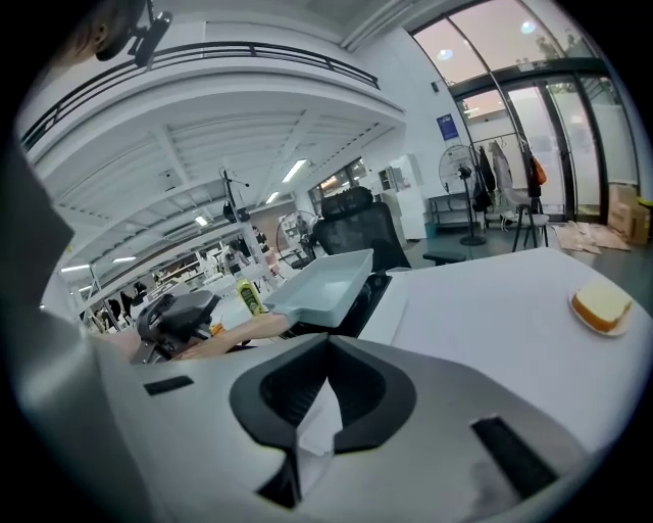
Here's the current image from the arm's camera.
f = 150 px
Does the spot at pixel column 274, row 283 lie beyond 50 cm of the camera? Yes.
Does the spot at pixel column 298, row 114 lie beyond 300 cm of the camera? No.
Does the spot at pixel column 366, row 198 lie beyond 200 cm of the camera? No.
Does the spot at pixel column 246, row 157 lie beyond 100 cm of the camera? Yes.
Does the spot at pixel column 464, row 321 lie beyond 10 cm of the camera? Yes.
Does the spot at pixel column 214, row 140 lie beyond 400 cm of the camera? No.
